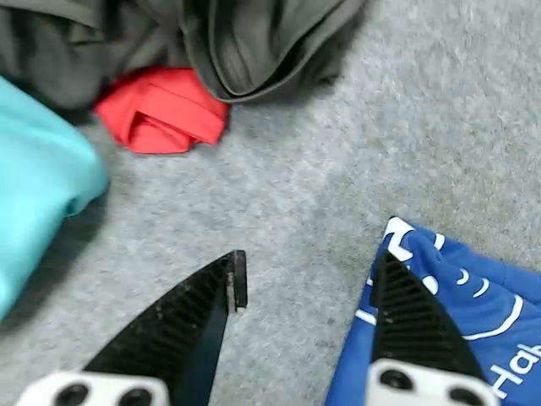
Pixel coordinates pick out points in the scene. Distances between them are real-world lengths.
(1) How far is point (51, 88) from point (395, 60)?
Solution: 7.8 inches
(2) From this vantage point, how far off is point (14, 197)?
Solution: 6.9 inches
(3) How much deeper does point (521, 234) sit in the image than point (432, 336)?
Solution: 6.3 inches
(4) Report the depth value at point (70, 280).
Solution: 8.5 inches
